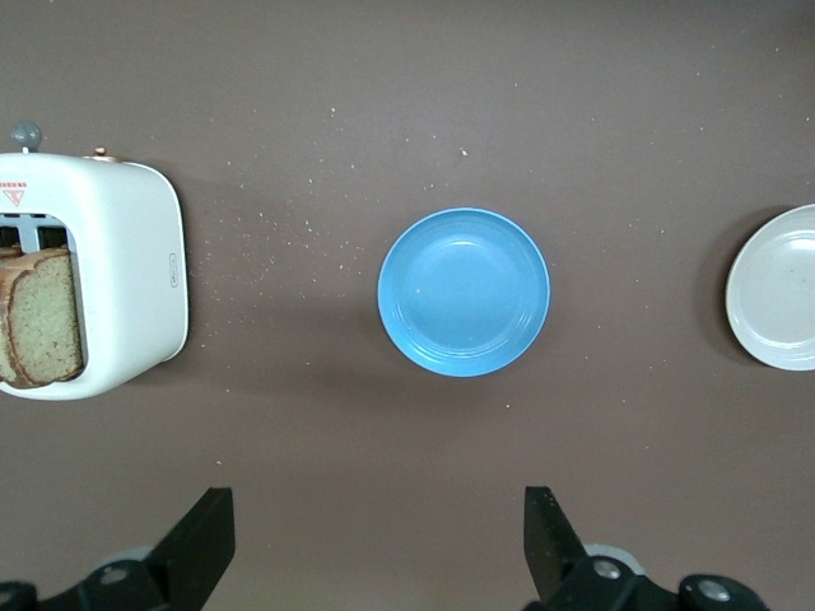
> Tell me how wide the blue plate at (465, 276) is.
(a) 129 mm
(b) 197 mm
(b)
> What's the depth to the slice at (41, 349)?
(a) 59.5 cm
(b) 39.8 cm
(b)
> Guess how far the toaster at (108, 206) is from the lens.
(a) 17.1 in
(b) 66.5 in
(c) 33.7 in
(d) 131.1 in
(a)
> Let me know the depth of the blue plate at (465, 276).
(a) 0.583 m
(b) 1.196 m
(a)
